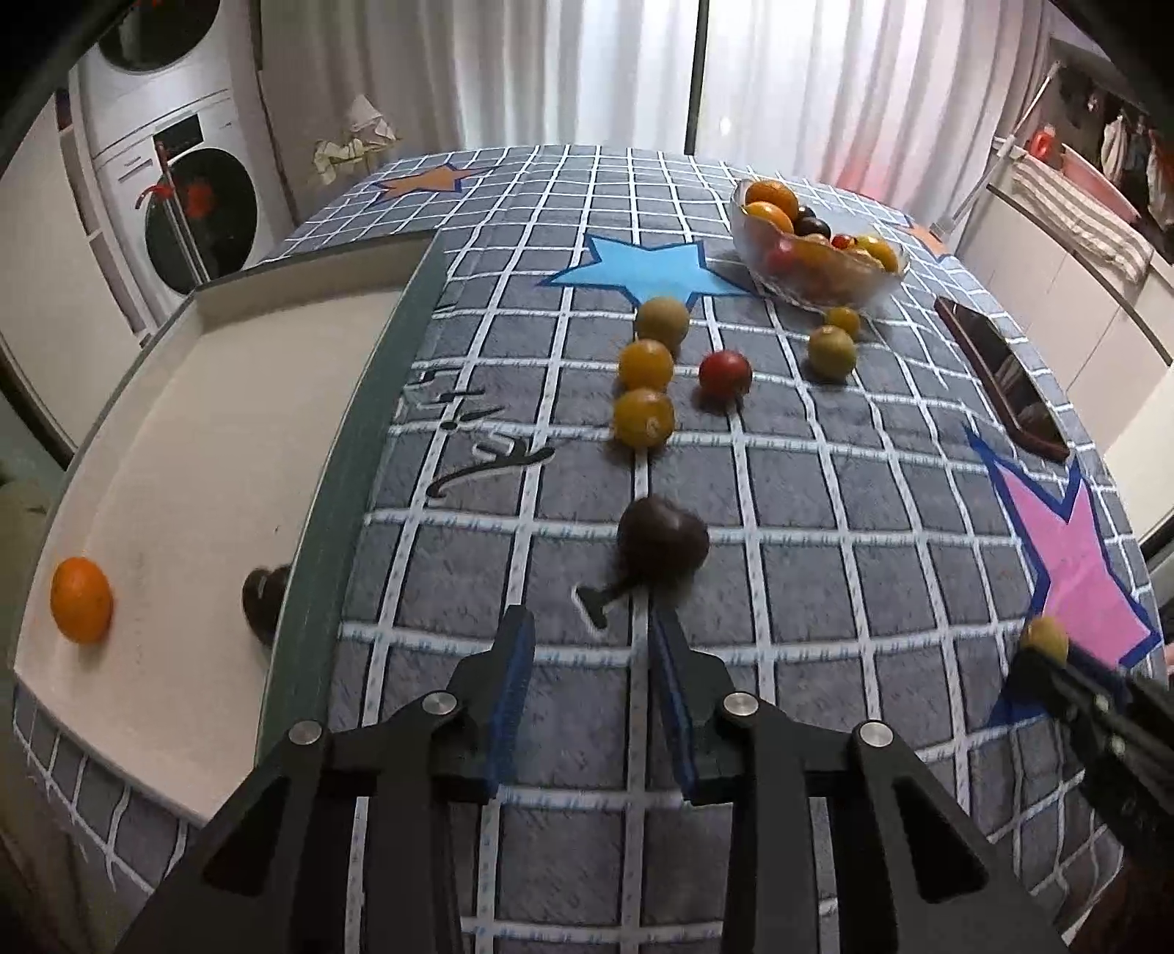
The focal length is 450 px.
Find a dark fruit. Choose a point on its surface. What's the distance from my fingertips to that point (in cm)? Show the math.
Where the fingertips would meet: pixel (590, 619), depth: about 13.1 cm
Dark fruit: pixel (662, 541), depth: about 13.2 cm
Ahead = object depth - fingertip depth = 13.2 - 13.1 = 0.1 cm
Right of the fingertips: about 2.1 cm
Down from the fingertips: about -2.3 cm
Total distance = sqrt(ahead^2 + right^2 + down^2) = sqrt(0.1^2 + 2.1^2 + (-2.3)^2) = 3.1 cm
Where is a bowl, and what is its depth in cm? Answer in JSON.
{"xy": [817, 276], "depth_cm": 20.9}
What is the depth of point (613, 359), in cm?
20.0
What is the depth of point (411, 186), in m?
0.380
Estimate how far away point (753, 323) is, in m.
0.224
